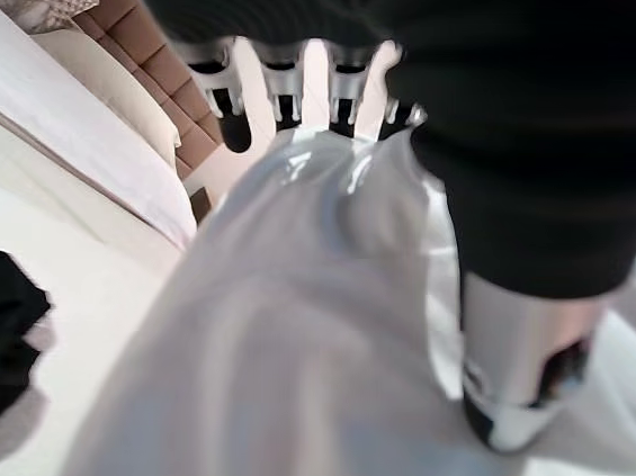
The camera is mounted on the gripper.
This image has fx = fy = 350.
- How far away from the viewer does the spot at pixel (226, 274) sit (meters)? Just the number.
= 0.123
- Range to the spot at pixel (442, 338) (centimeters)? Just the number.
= 12.5
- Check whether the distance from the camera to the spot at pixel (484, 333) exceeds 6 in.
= no
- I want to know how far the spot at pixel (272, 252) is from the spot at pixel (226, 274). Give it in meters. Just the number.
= 0.018
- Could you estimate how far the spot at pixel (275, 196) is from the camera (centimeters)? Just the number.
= 12.6
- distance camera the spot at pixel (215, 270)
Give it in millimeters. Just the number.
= 123
